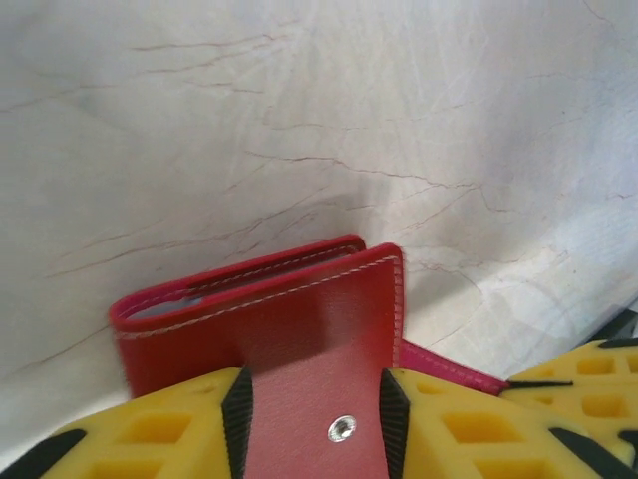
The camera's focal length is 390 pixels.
What distance separates the marble-look table located at (299, 100) from the camera (inches)? 4.0 inches
distance from camera to the surface at (38, 163) (inches)? 2.9 inches
The surface at (26, 370) or the surface at (480, 318), farther from camera? the surface at (480, 318)
the surface at (244, 191) further than 5 inches from cam
Yes or no? no
How distant is the marble-look table located at (299, 100) from the surface at (184, 232) (inches)? 1.7 inches
